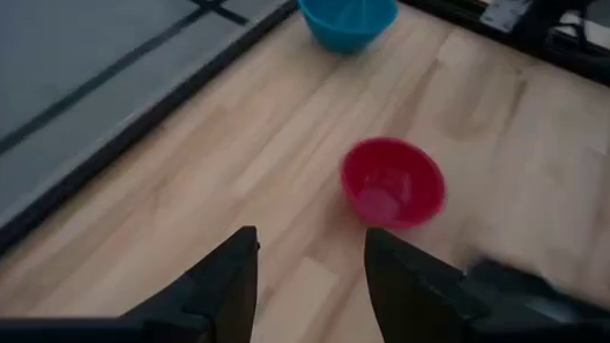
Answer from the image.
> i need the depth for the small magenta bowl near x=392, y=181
Approximately 46.3 cm
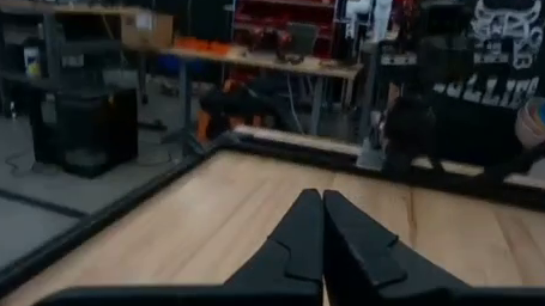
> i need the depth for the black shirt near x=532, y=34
Approximately 76.7 cm
